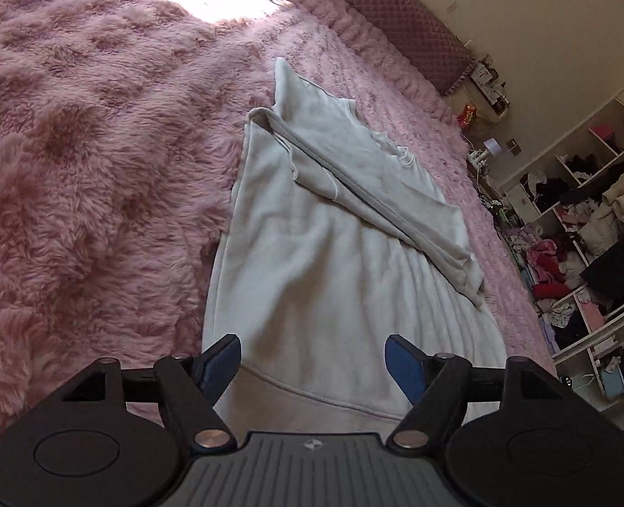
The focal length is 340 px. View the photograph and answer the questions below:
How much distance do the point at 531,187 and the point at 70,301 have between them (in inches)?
130.71

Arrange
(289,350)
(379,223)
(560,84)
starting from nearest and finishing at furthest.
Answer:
(289,350) → (379,223) → (560,84)

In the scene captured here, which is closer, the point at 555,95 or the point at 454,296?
the point at 454,296

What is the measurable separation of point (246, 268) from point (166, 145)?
11.8cm

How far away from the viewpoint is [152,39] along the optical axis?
30.3 centimetres

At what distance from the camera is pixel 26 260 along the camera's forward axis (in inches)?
4.91

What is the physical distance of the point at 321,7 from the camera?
4.379ft

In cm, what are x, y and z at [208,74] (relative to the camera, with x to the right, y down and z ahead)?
(-12.0, -20.9, 34.2)

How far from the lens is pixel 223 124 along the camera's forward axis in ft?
1.003

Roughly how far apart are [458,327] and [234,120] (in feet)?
1.268

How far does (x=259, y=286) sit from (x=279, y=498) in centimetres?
18.7

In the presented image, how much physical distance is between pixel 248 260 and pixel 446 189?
29.50 inches

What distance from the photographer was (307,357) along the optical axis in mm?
228

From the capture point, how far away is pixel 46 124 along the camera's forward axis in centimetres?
16.3

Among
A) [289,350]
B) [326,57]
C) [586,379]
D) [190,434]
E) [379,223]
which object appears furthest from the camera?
[586,379]

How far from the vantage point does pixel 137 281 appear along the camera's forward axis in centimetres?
17.1

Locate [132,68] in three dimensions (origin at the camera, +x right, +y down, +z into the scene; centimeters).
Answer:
(-17.1, -17.8, 25.4)

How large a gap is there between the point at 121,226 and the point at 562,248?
2.879 m

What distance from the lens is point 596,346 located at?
1.564m

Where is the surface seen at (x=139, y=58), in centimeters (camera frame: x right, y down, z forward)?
(-17.4, -19.8, 26.9)

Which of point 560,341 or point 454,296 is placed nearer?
point 454,296

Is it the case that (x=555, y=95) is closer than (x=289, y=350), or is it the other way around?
(x=289, y=350)

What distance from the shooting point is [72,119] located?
0.182 m
